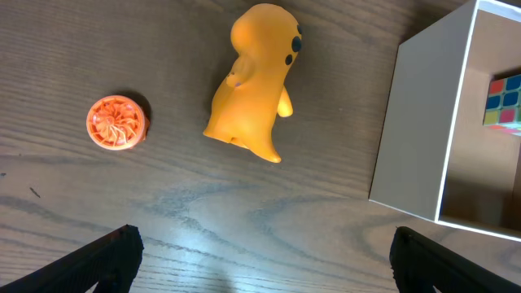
lateral correction for the yellow toy = left 1.0 centimeters
jaw tip to the small orange disc distance = 21.0 centimeters
fingertip-to-colour cube lateral offset = right 27.0 centimeters
the yellow toy depth from viewpoint = 22.1 centimeters
